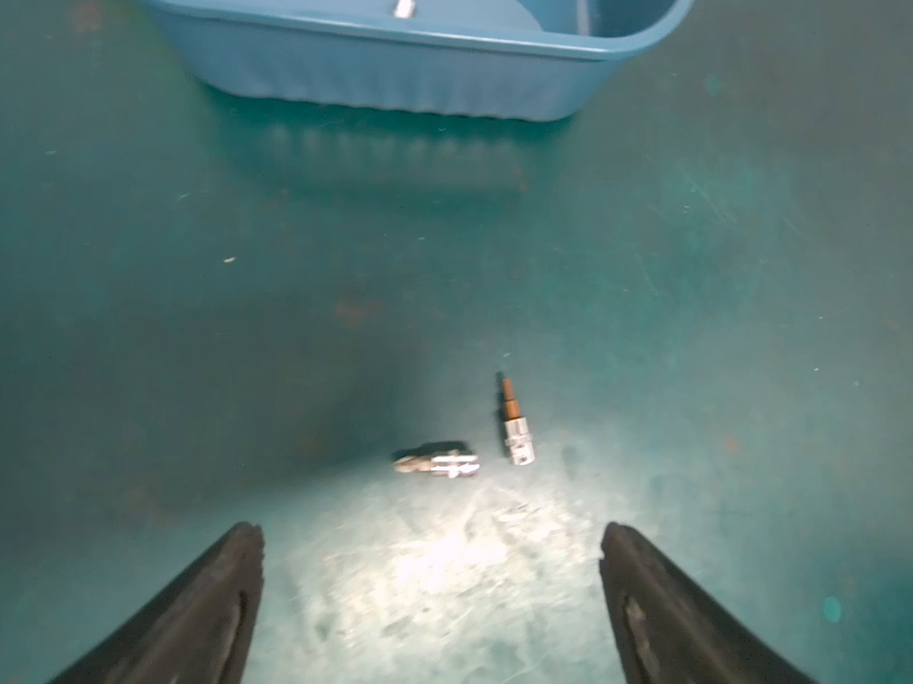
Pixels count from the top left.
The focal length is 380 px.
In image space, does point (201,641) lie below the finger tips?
yes
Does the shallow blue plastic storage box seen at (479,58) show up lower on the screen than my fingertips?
no
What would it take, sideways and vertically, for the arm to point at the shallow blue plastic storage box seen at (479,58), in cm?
right 1.8 / up 11.0
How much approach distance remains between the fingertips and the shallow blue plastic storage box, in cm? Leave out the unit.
11.7
